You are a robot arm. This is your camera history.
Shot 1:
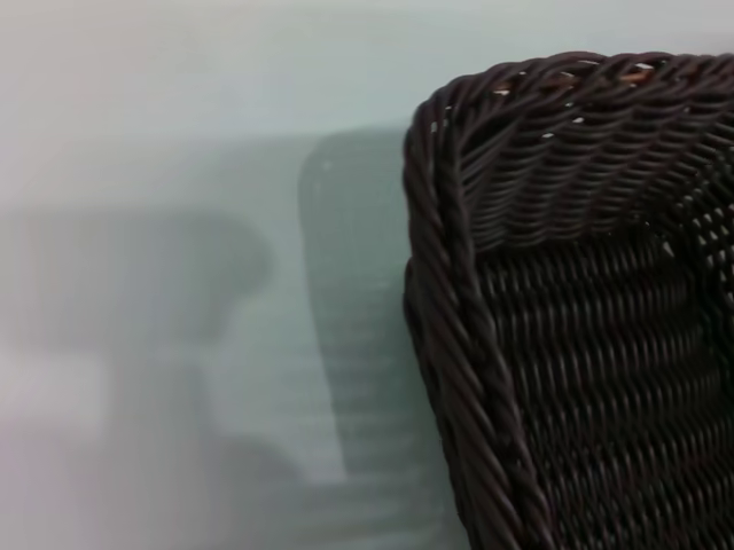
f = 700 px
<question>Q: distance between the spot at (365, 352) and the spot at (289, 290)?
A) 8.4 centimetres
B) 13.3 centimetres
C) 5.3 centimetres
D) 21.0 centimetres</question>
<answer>C</answer>
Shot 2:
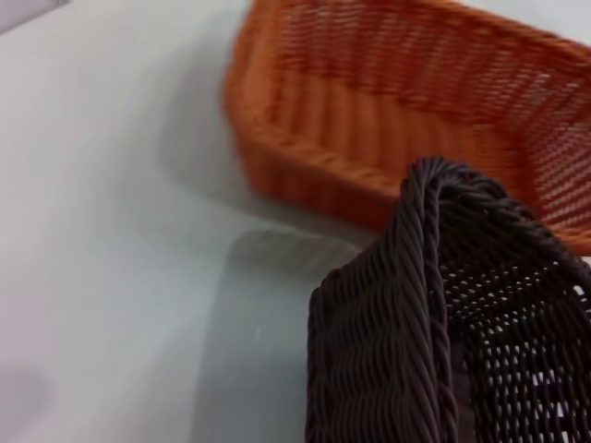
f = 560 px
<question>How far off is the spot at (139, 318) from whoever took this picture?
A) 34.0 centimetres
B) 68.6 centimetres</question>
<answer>A</answer>
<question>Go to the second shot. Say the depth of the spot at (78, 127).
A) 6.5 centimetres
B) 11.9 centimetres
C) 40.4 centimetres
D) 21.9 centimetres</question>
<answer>C</answer>
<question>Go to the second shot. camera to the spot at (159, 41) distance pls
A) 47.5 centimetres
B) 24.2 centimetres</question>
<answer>A</answer>
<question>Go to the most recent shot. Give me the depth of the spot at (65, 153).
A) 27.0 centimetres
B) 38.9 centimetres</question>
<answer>B</answer>
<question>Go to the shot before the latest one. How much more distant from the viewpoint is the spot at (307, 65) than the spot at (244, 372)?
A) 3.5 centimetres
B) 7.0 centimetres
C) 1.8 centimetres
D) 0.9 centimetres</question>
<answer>B</answer>
